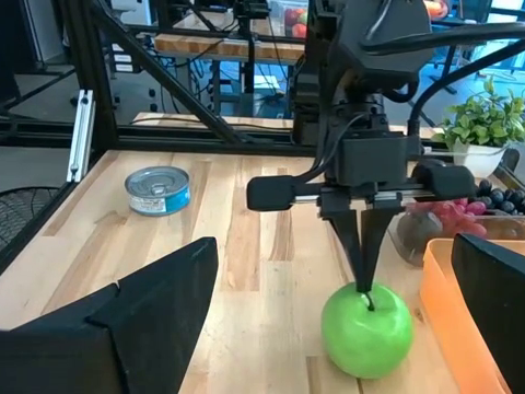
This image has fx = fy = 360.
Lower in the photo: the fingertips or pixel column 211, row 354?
pixel column 211, row 354
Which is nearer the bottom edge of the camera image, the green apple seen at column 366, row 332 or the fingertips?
the green apple seen at column 366, row 332
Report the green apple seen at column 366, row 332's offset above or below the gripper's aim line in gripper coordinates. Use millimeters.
147 millimeters down
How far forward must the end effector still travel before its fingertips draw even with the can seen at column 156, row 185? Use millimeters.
about 369 millimeters
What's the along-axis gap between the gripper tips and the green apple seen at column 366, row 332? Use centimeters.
about 13.1 centimeters
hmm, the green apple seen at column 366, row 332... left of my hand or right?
right
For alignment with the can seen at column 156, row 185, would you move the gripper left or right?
left
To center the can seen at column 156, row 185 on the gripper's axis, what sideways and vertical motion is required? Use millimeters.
224 millimeters left, 106 millimeters down
